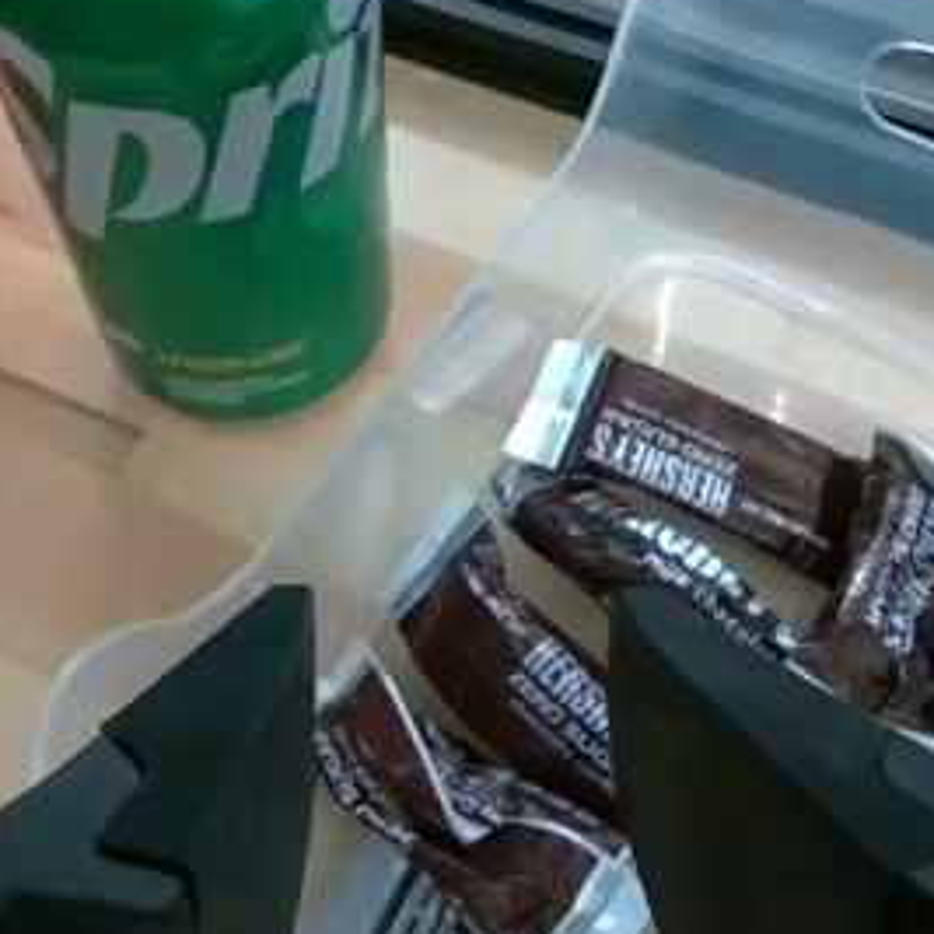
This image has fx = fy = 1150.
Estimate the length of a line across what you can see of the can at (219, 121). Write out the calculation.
True size ≈ 5.8 cm
Edges: (23, 130), (380, 115)
Apparent size = √((380 - 23)² + (130 - 115)²) = 357 px
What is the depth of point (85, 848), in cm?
6.1
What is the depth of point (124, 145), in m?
0.171
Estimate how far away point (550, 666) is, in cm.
19.5
